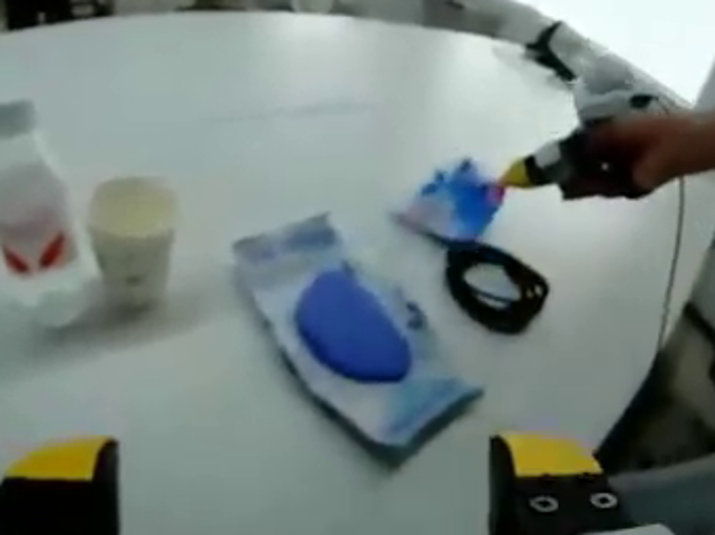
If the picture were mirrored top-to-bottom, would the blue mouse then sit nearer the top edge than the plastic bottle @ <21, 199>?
yes

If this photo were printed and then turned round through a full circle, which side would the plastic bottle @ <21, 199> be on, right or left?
left

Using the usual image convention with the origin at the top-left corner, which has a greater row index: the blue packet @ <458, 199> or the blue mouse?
the blue mouse

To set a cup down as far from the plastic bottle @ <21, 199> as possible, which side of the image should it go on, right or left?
right

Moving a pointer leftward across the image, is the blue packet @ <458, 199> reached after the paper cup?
no

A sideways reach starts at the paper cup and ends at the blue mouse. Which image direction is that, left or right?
right

